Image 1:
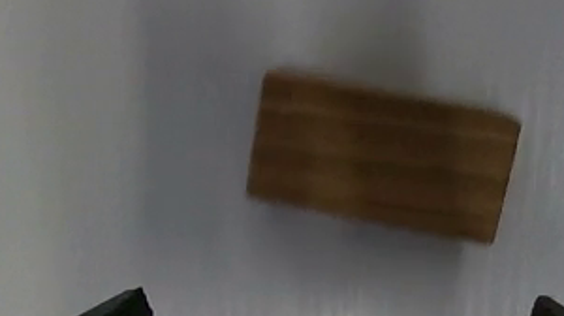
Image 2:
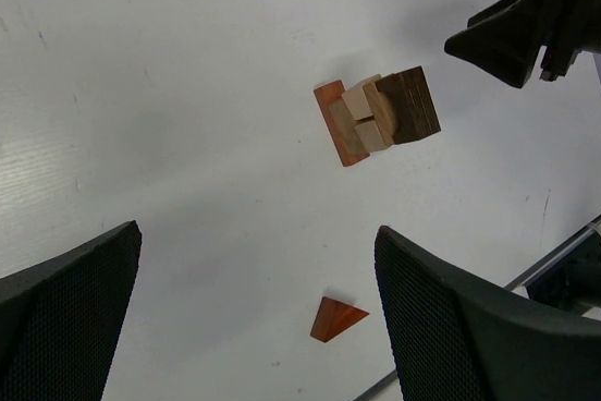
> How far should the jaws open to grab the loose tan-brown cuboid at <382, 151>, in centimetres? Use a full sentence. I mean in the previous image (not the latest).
The width of the loose tan-brown cuboid at <382, 151> is 3.0 cm.
